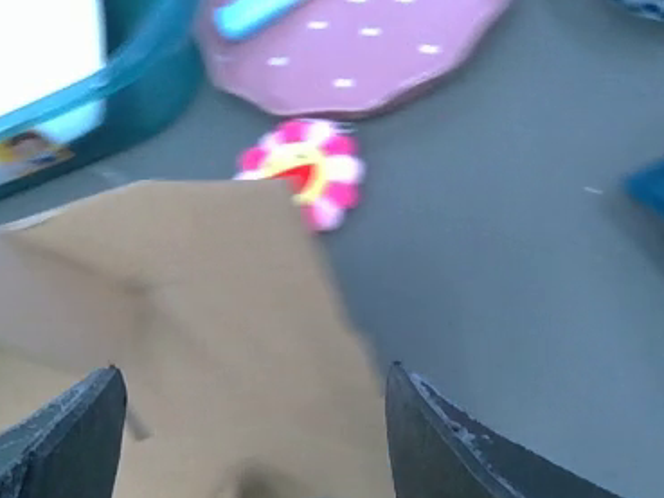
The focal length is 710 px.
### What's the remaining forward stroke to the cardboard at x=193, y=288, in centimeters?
8.2

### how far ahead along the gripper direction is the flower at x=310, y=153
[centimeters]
22.7

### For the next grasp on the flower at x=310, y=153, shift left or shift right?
right

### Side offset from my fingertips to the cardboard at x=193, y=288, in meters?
left by 0.024

